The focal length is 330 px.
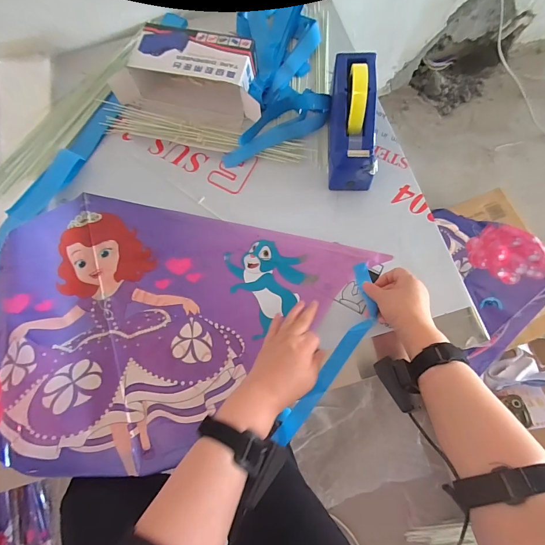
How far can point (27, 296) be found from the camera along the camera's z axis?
0.522m

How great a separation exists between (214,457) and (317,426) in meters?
0.645

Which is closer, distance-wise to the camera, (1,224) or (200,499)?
(200,499)

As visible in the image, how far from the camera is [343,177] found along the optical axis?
1.778ft

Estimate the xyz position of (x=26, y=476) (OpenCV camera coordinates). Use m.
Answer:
(-0.366, 0.305, 0.492)

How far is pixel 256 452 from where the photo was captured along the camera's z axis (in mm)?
339

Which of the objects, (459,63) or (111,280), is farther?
(459,63)

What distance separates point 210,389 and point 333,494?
58.0 cm

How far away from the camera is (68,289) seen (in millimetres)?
553

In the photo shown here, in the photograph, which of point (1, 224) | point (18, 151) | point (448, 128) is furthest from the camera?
point (448, 128)

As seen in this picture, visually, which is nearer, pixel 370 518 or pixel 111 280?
pixel 111 280

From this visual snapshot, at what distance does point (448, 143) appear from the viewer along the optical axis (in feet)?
3.568

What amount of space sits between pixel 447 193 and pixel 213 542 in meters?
1.108

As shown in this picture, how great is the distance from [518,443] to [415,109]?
1.089m

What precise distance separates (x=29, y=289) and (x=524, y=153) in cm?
137.6

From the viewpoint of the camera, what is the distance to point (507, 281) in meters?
0.831

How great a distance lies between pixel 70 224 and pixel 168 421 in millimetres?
377

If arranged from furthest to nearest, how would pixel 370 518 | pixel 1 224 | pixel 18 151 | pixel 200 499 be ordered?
pixel 370 518 → pixel 18 151 → pixel 1 224 → pixel 200 499

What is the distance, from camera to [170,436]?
0.499 metres

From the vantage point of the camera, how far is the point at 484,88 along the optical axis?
1.120 metres

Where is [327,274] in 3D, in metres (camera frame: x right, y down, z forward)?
(0.090, 0.004, 0.546)

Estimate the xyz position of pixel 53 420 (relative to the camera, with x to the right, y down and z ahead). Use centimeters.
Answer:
(-32.5, 22.0, 49.2)

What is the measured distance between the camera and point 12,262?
20.78 inches
